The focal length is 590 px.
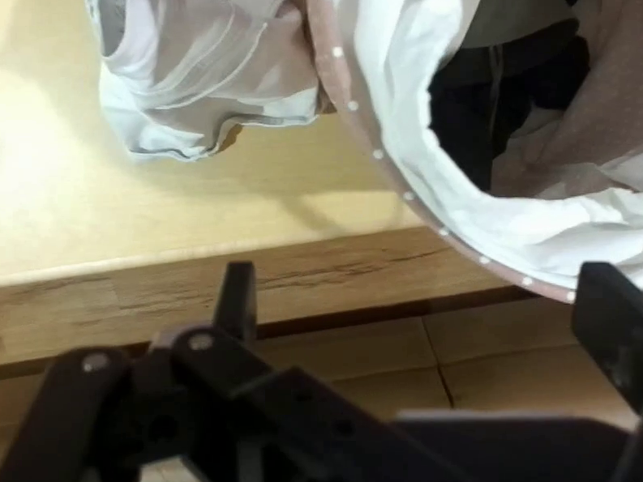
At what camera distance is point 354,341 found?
1038 millimetres

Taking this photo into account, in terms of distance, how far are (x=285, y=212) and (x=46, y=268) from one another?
32.4cm

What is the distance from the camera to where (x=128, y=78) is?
44.6 centimetres

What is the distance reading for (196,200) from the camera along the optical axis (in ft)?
2.498

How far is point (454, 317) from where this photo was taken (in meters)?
1.098

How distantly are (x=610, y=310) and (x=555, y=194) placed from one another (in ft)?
1.497

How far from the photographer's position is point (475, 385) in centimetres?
88.9

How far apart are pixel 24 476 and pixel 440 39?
0.764 ft

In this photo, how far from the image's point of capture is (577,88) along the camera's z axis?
68.4 cm

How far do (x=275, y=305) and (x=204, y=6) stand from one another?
30.40 inches

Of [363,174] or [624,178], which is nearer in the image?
[624,178]

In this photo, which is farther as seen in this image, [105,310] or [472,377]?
[105,310]

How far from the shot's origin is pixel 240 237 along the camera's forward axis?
777mm

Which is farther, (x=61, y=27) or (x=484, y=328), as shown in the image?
(x=484, y=328)

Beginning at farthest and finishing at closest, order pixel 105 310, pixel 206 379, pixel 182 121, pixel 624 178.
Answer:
pixel 105 310, pixel 182 121, pixel 624 178, pixel 206 379

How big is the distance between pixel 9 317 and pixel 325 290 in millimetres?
642

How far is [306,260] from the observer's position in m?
1.139

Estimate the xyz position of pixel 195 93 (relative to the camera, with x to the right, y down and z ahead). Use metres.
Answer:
(-0.102, -0.120, 0.480)

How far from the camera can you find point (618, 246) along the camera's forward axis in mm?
347

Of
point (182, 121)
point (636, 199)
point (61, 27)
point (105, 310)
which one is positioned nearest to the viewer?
point (636, 199)

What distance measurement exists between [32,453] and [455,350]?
3.121 ft

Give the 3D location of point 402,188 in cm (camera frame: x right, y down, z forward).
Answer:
(3.9, -2.5, 28.7)

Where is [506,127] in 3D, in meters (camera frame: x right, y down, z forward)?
(0.212, -0.130, 0.685)
